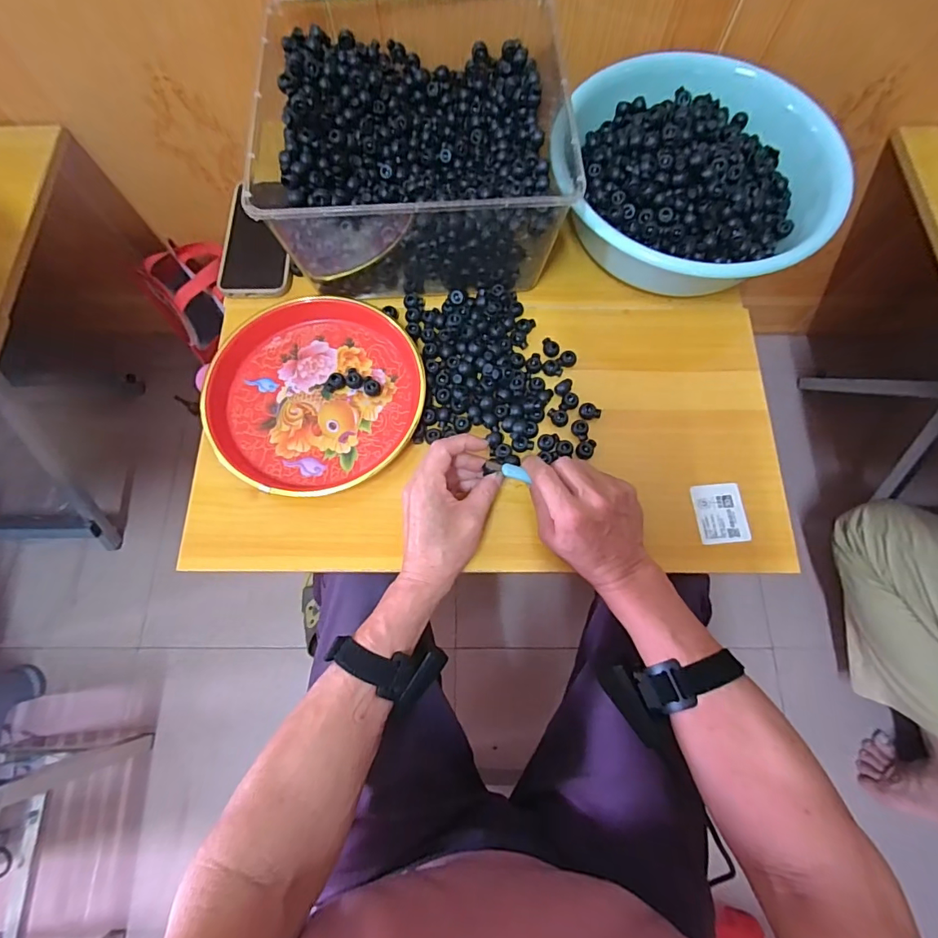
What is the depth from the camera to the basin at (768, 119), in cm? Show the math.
Edge pixels: (573, 206), (851, 206)
Physical size across the view ≈ 31.0 cm
Size in the image = 851 - 573 = 278 px
Focal length ≈ 480 px
Depth = focal length × physical size / size in the image = 480 × 31.0 / 278 = 53.5 cm
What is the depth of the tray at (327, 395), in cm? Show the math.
Edge pixels: (201, 395), (425, 395)
Physical size across the view ≈ 23.7 cm
Size in the image = 425 - 201 = 224 px
Depth = focal length × physical size / size in the image = 480 × 23.7 / 224 = 50.8 cm
